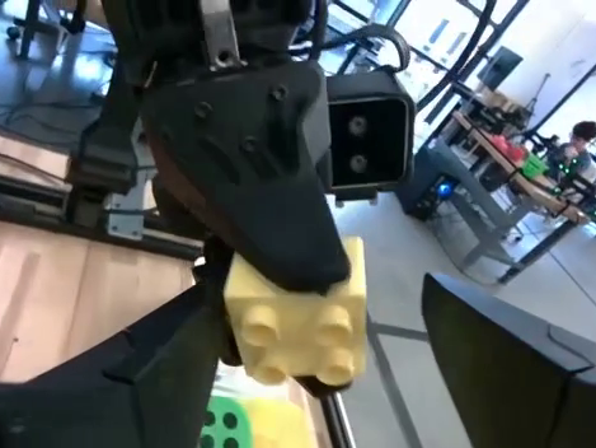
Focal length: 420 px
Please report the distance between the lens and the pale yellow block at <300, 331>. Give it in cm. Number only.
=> 9.5
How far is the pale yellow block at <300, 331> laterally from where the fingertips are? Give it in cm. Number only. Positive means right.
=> -0.9
